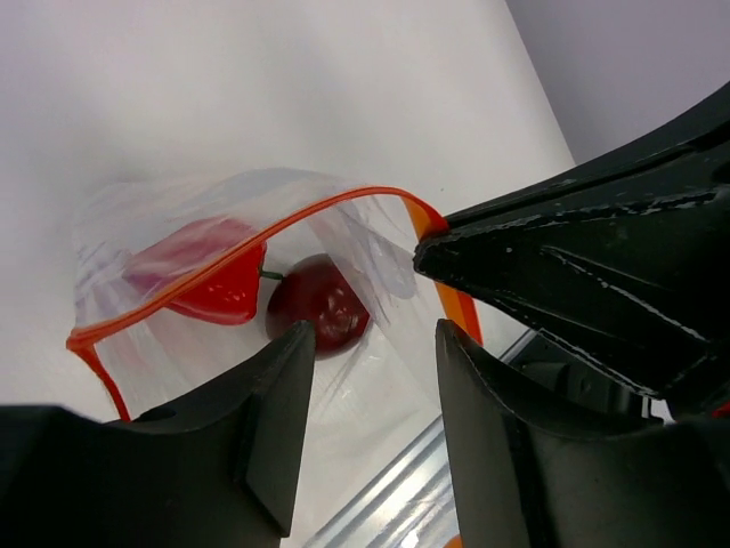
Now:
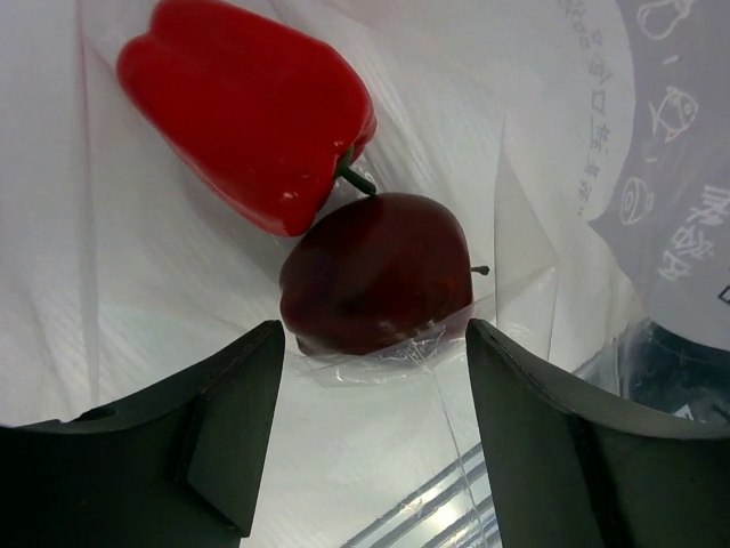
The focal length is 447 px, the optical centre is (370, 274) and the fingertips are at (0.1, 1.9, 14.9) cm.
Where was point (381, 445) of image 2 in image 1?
[326, 453]
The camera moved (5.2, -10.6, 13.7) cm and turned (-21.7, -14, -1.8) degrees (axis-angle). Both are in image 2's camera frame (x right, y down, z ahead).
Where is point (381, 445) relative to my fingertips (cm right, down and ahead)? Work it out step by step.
Same point in image 1: (326, 453)
Lens distortion: small
Corrected for the turn = (326, 453) rotated by (21.7, 14, 1.8) degrees = (434, 275)
Parallax in y = 275 - 445 = -170 px
Pixels from centre = 275 - 274 = 1 px
Depth = (focal length · move down - pixels from centre · move ahead) / parallax = (447 · (-10.6) - 1 · 13.7) / (-170) = (-4738.2 - 13.7) / (-170) = -4751.9 / (-170) = 28.0 cm
Right of the camera = (x - centre x) · depth / focal length = (381 - 370) · 28.0 / 447 = 0.7 cm
Down from the camera = (y - centre y) · depth / focal length = (445 - 274) · 28.0 / 447 = 10.7 cm
Offset = (right, down, depth) - fingertips = (0.7, 10.7, 28.0) - (0.1, 1.9, 14.9) = (0.6, 8.8, 13.1) cm
Is that point where the fingertips would close? no
